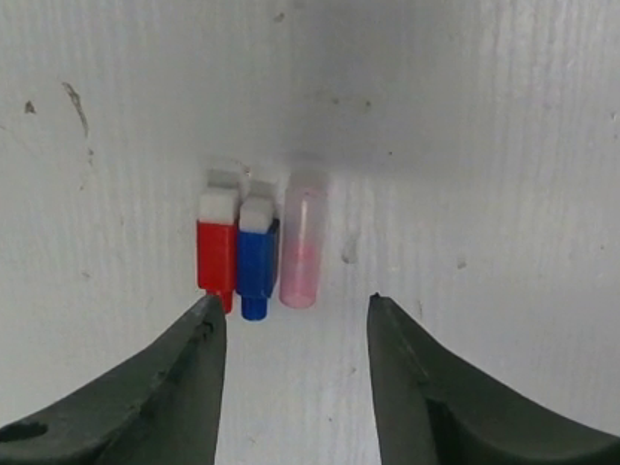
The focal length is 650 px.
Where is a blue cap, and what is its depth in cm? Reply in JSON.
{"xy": [254, 261], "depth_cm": 20.2}
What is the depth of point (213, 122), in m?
0.198
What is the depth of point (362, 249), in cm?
20.8
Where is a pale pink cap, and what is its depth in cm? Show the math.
Pixel: (303, 257)
Edges: (296, 308), (308, 170)
Span in the image = √((308 − 296)² + (308 − 170)²) = 139 px
Physical span ≈ 4.5 cm
Depth = focal length × physical span ÷ span in the image = 650 × 4.5 ÷ 139 = 21.0 cm
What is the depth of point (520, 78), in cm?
18.0
